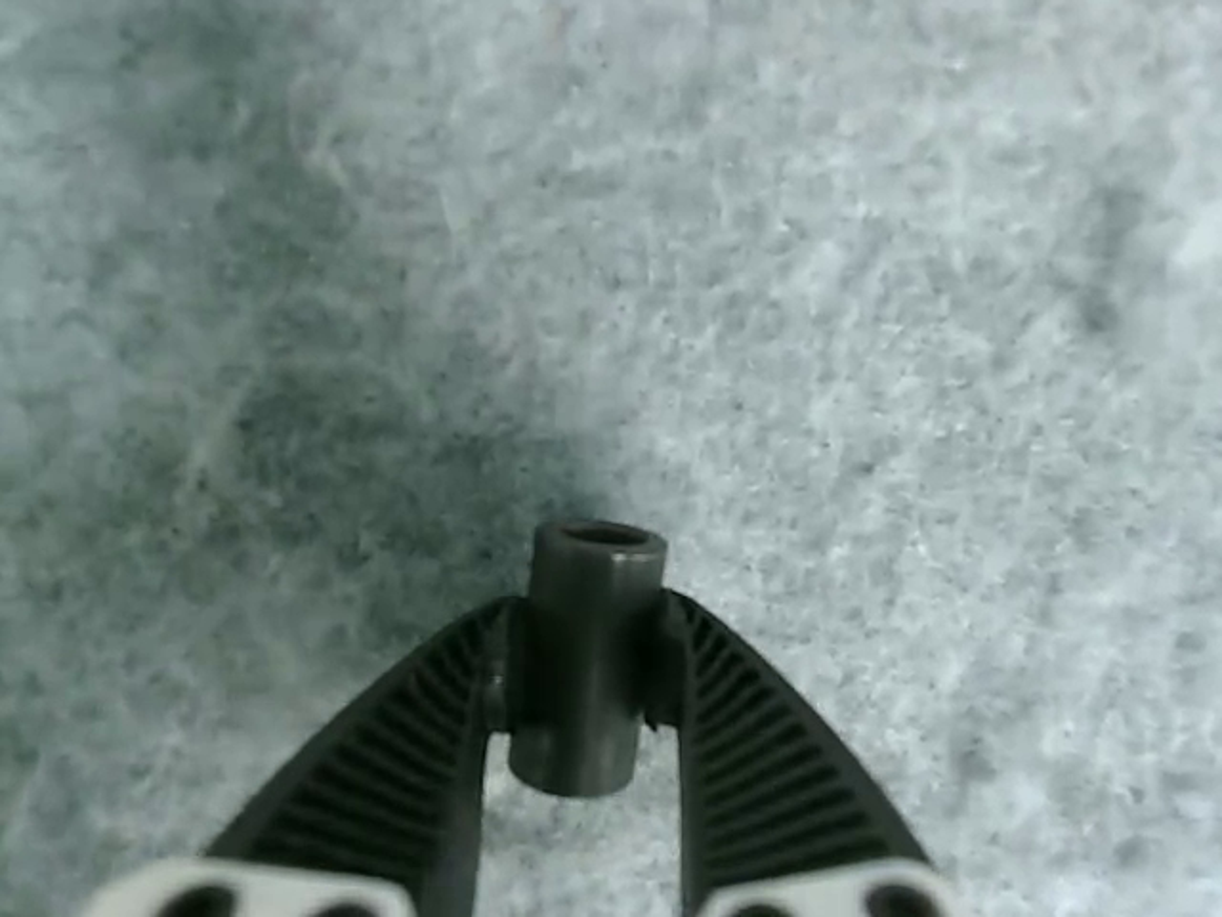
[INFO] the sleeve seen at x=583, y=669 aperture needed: 21 mm
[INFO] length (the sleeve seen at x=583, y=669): 38 mm
